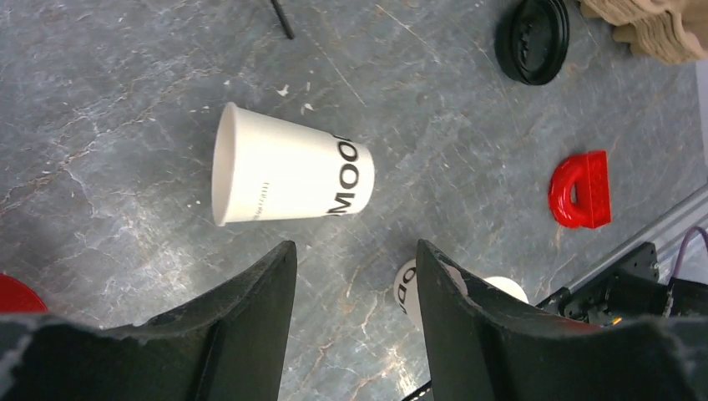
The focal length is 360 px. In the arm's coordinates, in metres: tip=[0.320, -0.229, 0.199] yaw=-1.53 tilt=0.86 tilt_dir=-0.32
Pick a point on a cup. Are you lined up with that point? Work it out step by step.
Cup: pixel (290, 173)
Going straight down, the gripper lands at: (294, 212)
Offset right in the image ≈ -0.004 m
Offset up in the image ≈ 0.028 m
Image right, in the arm's axes = (cos(yaw), sin(yaw)) = (cos(-1.53), sin(-1.53)) = (0.041, -0.999)
Image up, in the arm's axes = (-sin(yaw), cos(yaw)) = (0.999, 0.041)
Move = offset right × image right + offset up × image up = -0.004 × (0.041, -0.999) + 0.028 × (0.999, 0.041) = (0.028, 0.005) m
Target = tip + move = (0.320, -0.229) + (0.028, 0.005) = (0.348, -0.224) m
Length of the move = √(0.028² + 0.005²) = 0.028 m
Lined up (within 0.02 m)? 0.028 ≥ 0.02, so no
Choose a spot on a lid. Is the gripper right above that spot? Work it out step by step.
Lid: pixel (534, 28)
Going straight down, the gripper lands at: (294, 212)
Offset right in the image ≈ 0.275 m
Offset up in the image ≈ 0.180 m
Image right, in the arm's axes = (cos(yaw), sin(yaw)) = (cos(-1.53), sin(-1.53)) = (0.041, -0.999)
Image up, in the arm's axes = (-sin(yaw), cos(yaw)) = (0.999, 0.041)
Move = offset right × image right + offset up × image up = 0.275 × (0.041, -0.999) + 0.180 × (0.999, 0.041) = (0.191, -0.267) m
Target = tip + move = (0.320, -0.229) + (0.191, -0.267) = (0.511, -0.496) m
Length of the move = √(0.191² + (-0.267)²) = 0.328 m
Lined up (within 0.02 m)? 0.328 ≥ 0.02, so no
